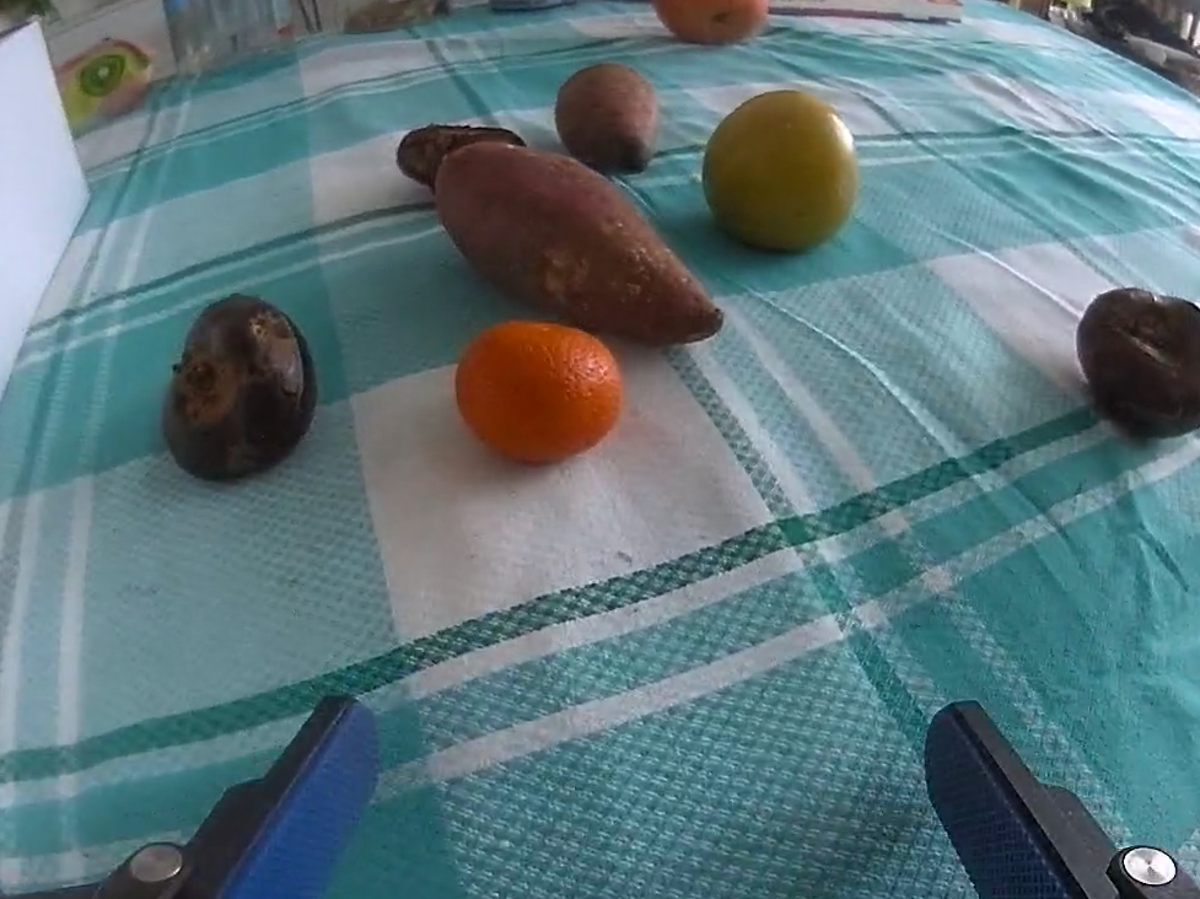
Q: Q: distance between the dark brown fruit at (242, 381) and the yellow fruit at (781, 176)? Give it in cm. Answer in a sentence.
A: The distance of the dark brown fruit at (242, 381) from the yellow fruit at (781, 176) is about 15.6 centimeters.
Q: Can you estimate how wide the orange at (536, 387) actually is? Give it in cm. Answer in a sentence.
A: A gripper closing on the orange at (536, 387) needs an opening of about 3.5 centimeters.
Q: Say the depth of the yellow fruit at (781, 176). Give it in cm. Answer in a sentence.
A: The estimated depth of the yellow fruit at (781, 176) from the camera is 20.5 centimeters.
